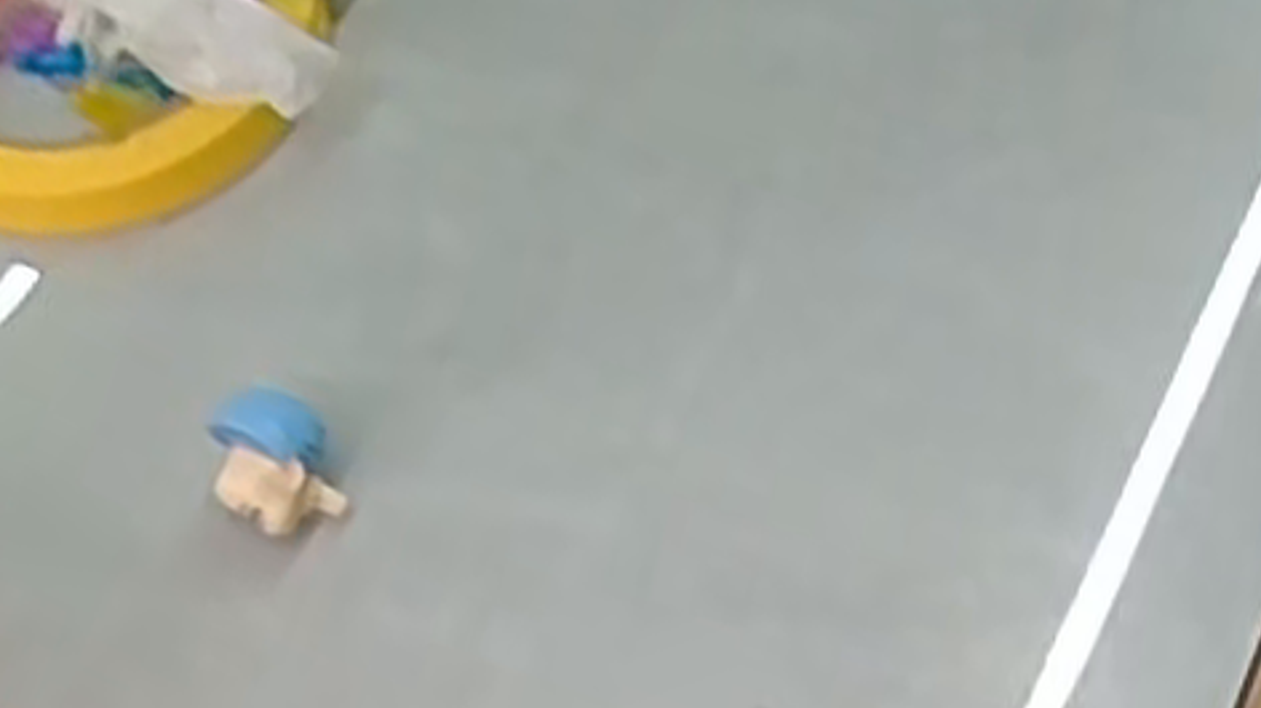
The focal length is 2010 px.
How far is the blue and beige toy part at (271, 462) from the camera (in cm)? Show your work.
Opposite edges: (277, 388), (277, 538)
Actual size ≈ 3.1 cm
Apparent size = 538 - 388 = 150 px
Distance = focal length * actual size / apparent size = 2010 * 3.1 / 150 = 41.5 cm
